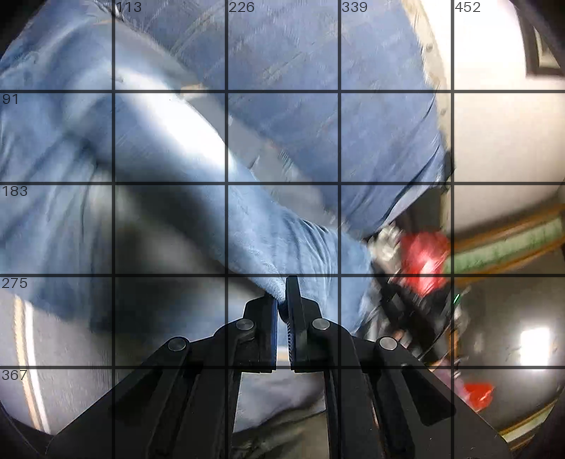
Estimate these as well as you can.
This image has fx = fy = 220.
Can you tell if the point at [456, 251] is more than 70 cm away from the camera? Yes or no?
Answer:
Yes
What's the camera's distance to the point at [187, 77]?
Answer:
25.5 cm
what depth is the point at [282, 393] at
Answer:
25.4 cm
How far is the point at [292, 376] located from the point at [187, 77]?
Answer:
49.5 cm
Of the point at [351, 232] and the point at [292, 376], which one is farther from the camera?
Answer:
The point at [351, 232]
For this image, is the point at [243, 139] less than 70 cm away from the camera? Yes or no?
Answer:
Yes
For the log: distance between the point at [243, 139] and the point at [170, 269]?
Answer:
25.1 cm
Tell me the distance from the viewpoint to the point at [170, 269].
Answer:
16.5 cm
